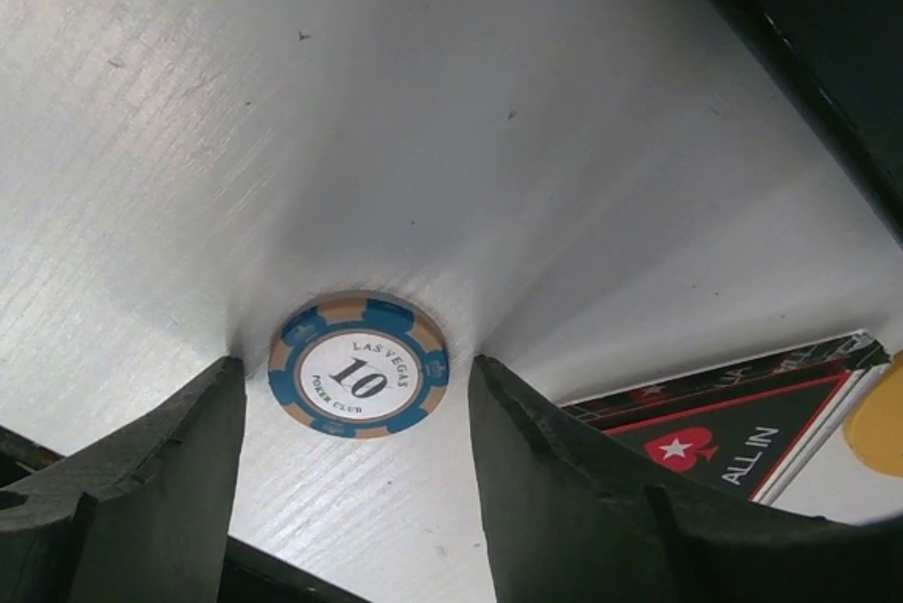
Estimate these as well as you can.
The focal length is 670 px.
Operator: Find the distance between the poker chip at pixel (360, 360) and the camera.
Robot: around 14.6cm
